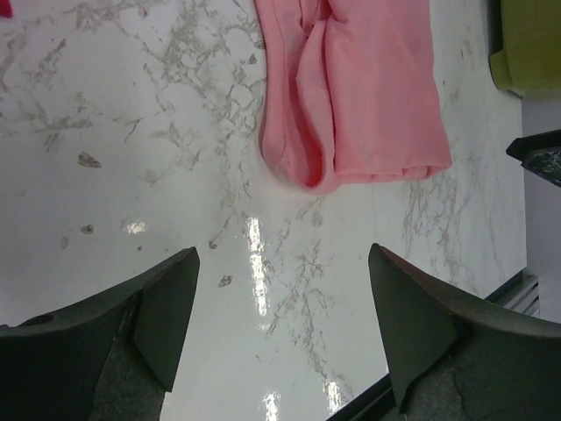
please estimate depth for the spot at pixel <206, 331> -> 8.3 in
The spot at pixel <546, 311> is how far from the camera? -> 28.7 in
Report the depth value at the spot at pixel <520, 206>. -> 25.6 in
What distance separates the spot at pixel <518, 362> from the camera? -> 2.1 in
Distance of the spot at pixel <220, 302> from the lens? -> 8.5 in
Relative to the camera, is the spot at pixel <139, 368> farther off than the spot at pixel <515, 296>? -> No
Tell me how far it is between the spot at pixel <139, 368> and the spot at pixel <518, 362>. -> 3.4 in
